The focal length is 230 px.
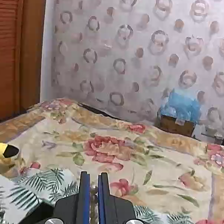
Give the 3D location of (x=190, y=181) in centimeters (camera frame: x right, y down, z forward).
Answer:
(37.9, 32.3, 101.7)

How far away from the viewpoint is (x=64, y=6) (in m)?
2.143

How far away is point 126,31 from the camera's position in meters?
2.020

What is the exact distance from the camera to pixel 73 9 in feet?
6.957

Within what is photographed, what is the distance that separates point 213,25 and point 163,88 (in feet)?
2.432

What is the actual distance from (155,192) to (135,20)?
1564mm

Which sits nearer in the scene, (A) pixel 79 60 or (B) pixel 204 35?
(B) pixel 204 35

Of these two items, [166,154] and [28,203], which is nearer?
[28,203]

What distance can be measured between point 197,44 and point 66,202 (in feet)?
6.614

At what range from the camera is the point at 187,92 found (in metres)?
2.006

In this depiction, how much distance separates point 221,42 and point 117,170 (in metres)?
1.464

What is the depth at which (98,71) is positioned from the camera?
7.312ft

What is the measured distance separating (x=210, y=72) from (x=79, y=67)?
1270 mm

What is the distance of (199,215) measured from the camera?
2.616 feet

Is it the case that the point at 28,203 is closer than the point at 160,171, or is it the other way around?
the point at 28,203

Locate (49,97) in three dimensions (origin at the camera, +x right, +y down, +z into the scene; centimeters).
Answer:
(-71.3, -17.6, 254.9)

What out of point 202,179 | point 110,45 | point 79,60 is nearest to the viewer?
point 202,179

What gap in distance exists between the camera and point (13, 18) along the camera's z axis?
1212 mm

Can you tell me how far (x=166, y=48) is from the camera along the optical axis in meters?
1.952

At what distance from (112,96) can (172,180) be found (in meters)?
1.361

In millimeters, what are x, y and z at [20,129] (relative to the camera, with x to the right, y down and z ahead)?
(-486, 90, 1160)

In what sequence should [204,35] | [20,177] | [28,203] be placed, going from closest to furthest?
1. [28,203]
2. [20,177]
3. [204,35]

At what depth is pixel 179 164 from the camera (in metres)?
1.142
